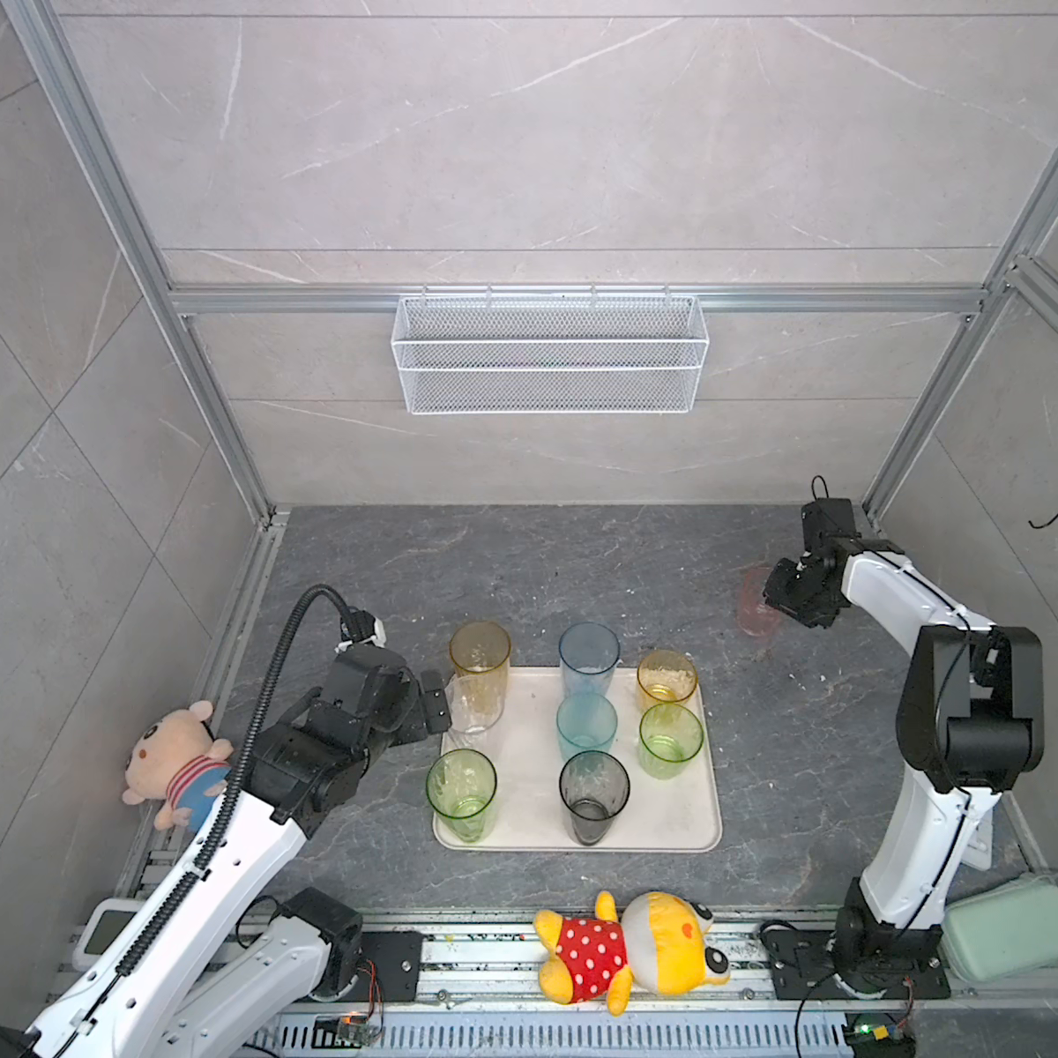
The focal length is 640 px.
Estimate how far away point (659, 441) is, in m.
1.157
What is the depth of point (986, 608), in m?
0.992
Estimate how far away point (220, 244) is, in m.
0.899
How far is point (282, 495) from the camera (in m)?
1.248
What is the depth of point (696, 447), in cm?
117.1
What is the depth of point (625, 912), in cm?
75.5
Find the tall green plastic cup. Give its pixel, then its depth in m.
(461, 794), 0.851 m
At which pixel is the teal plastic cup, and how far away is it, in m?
(584, 720), 0.917 m
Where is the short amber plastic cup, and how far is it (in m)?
(665, 678), 0.971 m
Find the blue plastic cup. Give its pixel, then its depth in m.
(590, 650), 0.905 m
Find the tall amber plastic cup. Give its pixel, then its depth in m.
(480, 672), 0.852 m
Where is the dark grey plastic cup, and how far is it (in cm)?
(595, 787), 71.9 cm
